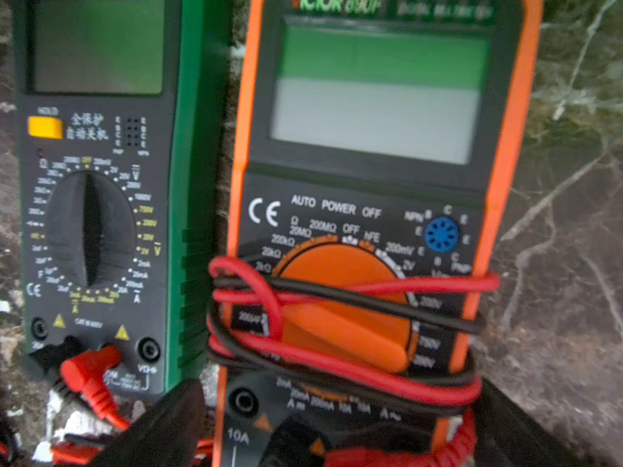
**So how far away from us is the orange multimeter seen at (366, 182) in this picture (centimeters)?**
7.5 cm.

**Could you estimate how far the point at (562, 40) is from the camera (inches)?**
3.8 in.

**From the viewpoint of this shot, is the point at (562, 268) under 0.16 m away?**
Yep.

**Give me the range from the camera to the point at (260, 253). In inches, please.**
3.3 in.

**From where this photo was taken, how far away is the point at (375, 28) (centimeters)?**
7.3 cm.

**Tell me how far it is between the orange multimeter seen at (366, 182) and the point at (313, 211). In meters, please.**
0.017 m.

